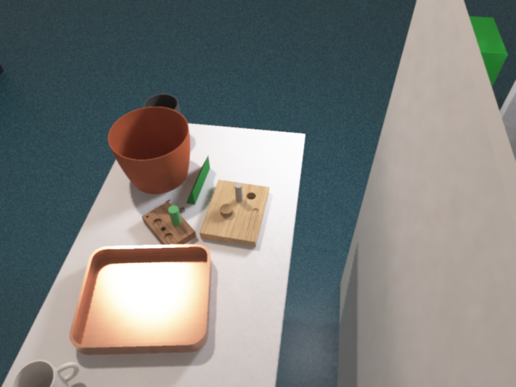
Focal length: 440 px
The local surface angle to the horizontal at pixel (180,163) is 83°.
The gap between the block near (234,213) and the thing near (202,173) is 1.6 inches.
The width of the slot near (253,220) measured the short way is 0.6 inches.
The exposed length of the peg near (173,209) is 2.0 inches.
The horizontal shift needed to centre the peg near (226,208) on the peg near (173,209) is 4.8 inches.
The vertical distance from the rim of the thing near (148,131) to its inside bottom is 5.6 inches.
